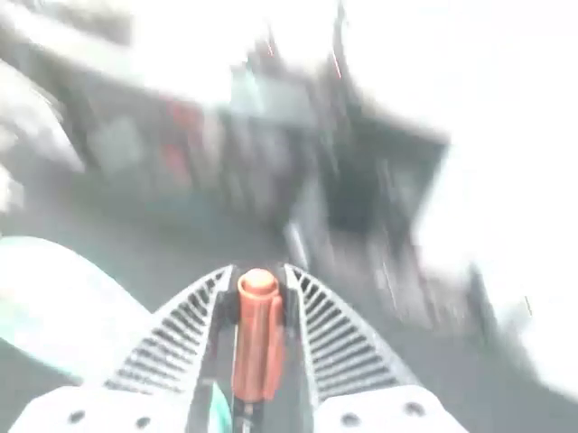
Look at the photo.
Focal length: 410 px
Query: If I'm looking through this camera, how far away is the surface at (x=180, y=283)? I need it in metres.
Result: The surface at (x=180, y=283) sits about 0.475 m away.
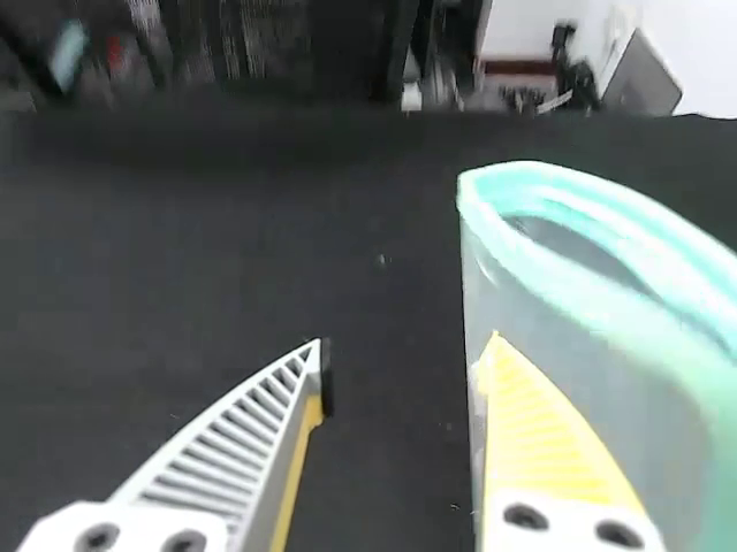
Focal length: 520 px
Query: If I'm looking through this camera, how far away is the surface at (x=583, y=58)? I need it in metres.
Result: The surface at (x=583, y=58) sits about 1.734 m away.
